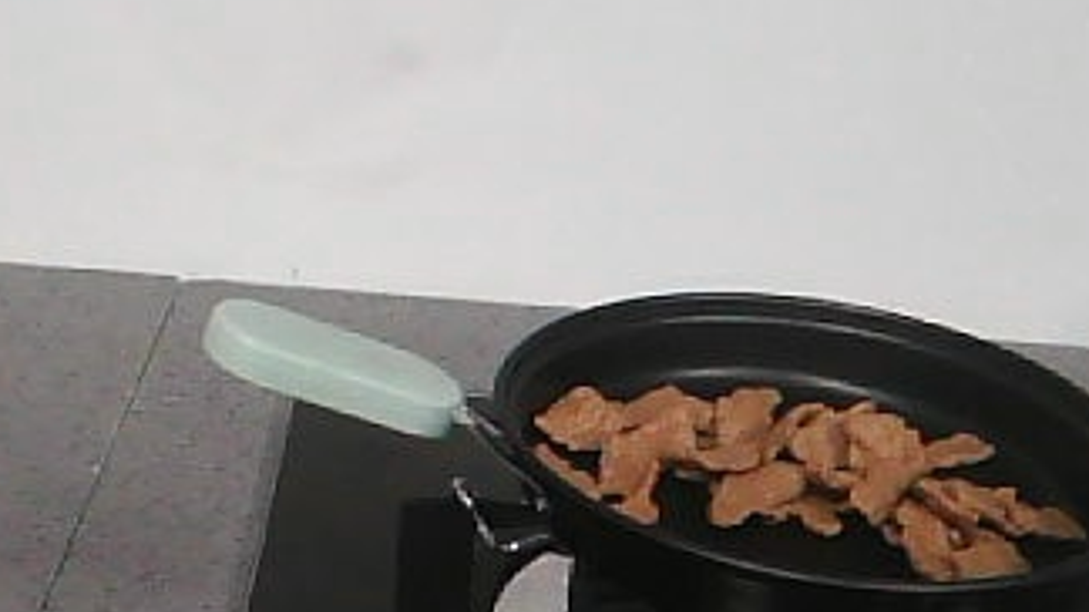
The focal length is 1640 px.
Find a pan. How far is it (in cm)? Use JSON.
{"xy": [784, 586], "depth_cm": 36.1}
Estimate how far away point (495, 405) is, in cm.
42.8
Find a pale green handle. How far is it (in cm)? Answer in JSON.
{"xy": [287, 351], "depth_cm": 38.7}
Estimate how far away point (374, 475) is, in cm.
56.9
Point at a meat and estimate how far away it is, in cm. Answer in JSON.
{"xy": [808, 465], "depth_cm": 43.7}
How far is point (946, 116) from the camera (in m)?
0.666
